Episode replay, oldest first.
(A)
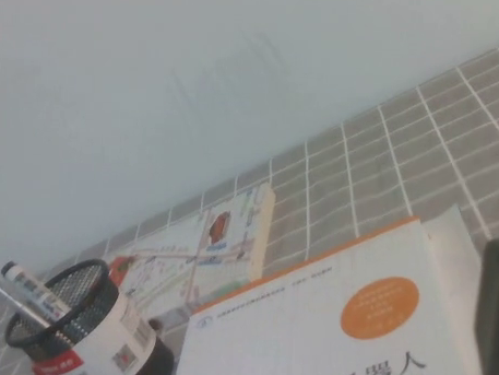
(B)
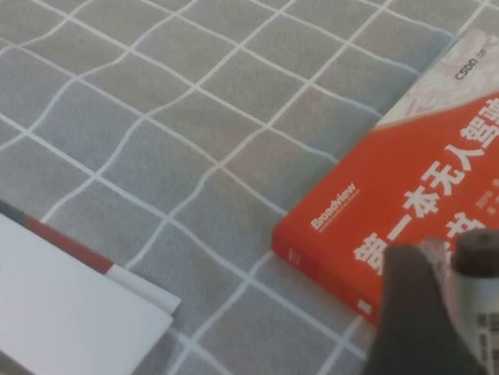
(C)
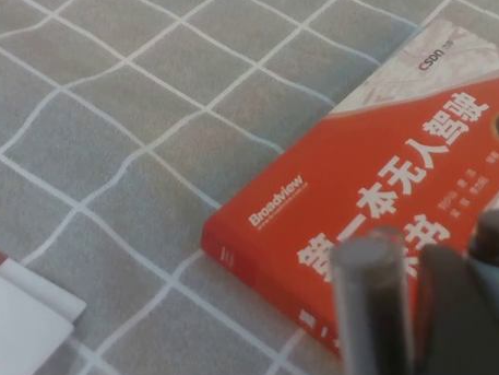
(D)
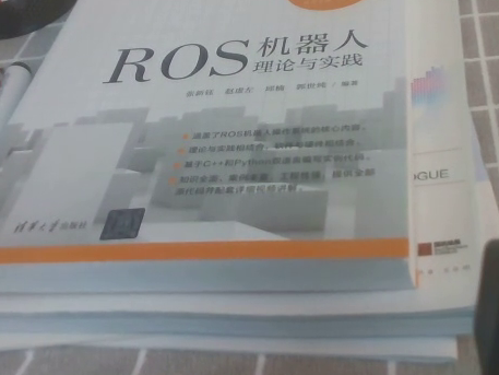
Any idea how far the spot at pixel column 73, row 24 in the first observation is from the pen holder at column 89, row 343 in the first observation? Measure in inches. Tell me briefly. About 15.7 inches.
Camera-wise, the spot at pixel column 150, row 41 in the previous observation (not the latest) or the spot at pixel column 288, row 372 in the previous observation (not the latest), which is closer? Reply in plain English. The spot at pixel column 288, row 372 in the previous observation (not the latest).
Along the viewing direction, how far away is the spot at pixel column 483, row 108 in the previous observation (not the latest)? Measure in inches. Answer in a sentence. The depth is 11.6 inches.
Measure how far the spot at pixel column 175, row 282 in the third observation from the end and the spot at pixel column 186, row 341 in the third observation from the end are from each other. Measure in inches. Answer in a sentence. I'd say 1.1 inches.
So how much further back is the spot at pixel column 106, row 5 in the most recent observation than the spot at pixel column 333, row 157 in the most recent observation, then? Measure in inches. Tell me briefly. Roughly 4.8 inches farther from the camera.
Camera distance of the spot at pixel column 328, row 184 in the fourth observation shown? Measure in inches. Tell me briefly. Somewhere near 9.7 inches.
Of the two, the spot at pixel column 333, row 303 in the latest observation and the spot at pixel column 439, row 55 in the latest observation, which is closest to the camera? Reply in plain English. The spot at pixel column 333, row 303 in the latest observation, it seems.
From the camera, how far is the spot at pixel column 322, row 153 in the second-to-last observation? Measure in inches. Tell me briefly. 10.6 inches, roughly.
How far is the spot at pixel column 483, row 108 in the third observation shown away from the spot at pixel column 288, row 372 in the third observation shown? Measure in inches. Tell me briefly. 6.0 inches or so.
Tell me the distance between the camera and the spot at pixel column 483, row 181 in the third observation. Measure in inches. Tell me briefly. 10.5 inches or so.
